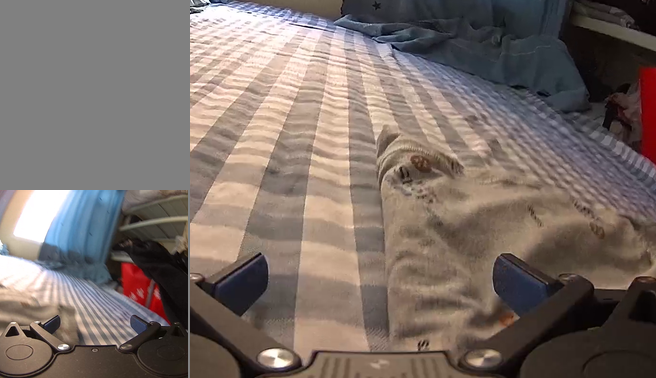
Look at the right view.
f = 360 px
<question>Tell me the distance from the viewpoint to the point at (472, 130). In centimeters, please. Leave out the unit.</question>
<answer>50.9</answer>
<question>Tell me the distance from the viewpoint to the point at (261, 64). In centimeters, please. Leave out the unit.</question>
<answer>45.7</answer>
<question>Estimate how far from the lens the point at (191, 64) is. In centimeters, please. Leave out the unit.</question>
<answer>37.8</answer>
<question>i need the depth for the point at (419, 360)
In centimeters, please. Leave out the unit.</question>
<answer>6.3</answer>
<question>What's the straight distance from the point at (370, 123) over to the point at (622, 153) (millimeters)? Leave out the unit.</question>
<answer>637</answer>
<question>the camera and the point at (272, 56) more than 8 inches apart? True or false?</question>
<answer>True.</answer>
